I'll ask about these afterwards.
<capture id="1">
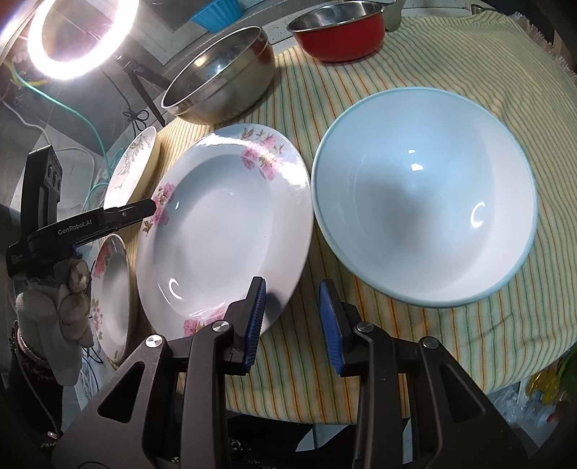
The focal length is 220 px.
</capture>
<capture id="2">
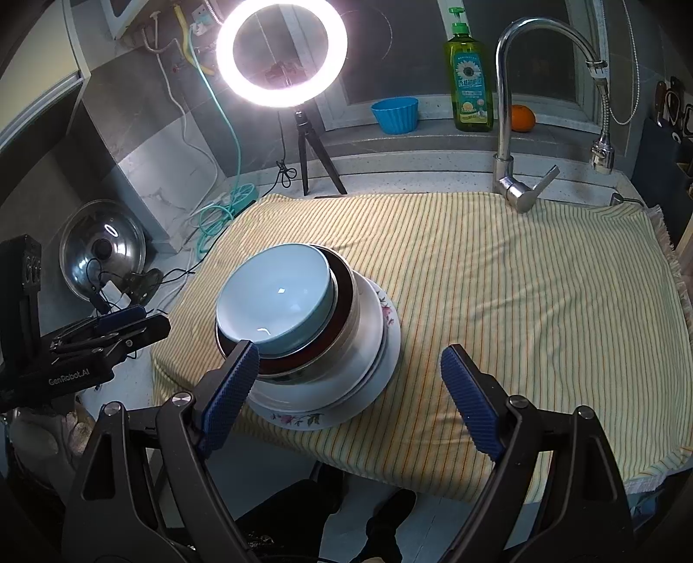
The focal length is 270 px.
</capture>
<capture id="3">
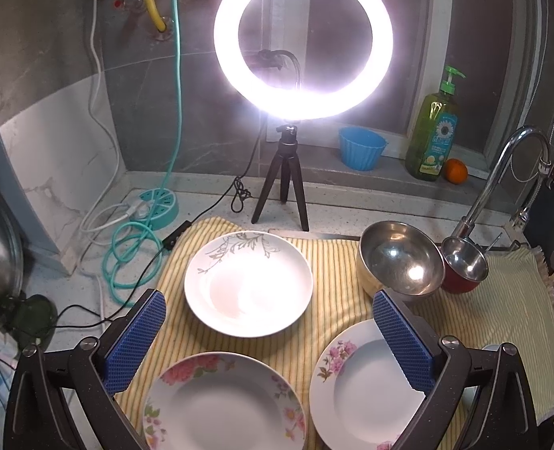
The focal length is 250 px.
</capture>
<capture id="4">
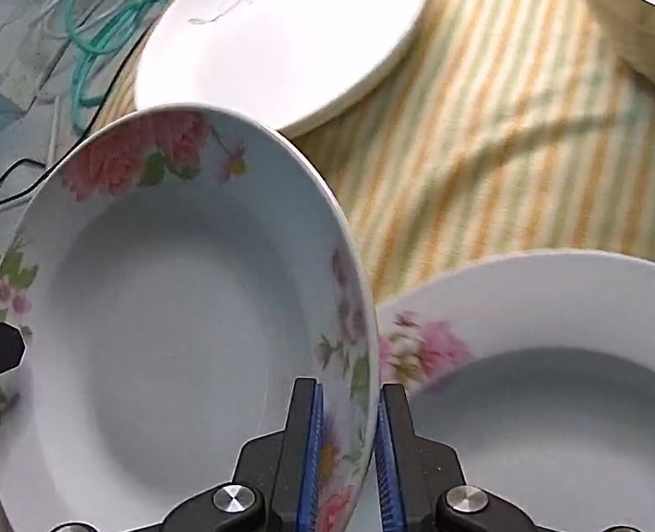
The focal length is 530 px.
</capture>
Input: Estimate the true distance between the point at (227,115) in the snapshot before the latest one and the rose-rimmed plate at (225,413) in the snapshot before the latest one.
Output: 50cm.
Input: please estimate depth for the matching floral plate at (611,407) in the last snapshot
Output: 14cm.
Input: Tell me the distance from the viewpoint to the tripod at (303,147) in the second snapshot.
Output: 53cm.
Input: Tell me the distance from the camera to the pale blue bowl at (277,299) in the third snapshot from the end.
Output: 23cm.
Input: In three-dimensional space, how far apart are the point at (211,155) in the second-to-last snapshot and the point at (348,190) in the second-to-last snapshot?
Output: 32cm.
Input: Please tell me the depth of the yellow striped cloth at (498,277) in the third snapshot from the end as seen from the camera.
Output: 30cm.
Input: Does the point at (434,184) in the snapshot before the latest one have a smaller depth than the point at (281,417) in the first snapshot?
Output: No.
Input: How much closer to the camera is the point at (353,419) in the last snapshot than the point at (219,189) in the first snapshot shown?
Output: 8cm.
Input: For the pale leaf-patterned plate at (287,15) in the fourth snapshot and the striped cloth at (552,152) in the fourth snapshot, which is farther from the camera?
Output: The pale leaf-patterned plate.
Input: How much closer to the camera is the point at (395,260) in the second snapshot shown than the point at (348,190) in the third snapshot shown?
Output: 17cm.
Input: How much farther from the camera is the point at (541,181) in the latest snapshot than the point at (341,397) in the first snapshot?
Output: 8cm.
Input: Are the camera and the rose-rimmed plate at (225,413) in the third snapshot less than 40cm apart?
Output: Yes.
